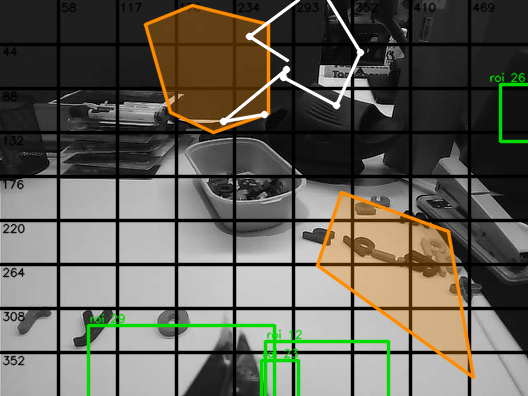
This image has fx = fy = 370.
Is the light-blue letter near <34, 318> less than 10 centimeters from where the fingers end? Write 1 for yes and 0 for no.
0
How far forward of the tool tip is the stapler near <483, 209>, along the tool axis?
25.5 centimeters.
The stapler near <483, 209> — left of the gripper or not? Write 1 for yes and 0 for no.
0
